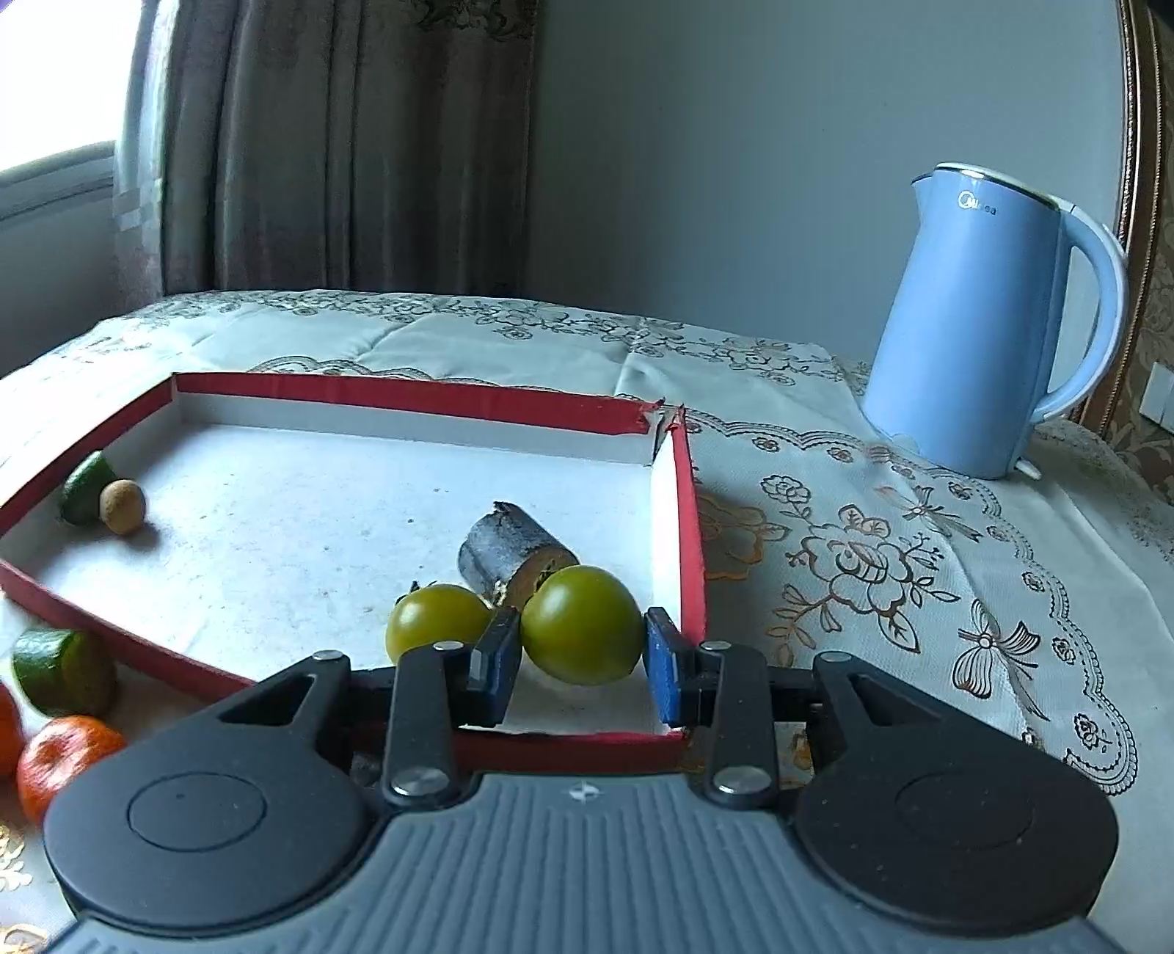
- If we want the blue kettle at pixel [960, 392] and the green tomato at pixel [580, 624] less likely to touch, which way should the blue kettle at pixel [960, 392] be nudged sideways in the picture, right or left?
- right
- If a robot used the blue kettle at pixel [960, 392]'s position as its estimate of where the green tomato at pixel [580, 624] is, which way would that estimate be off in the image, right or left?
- right
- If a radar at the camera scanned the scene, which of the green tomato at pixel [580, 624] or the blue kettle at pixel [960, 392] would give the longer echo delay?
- the blue kettle
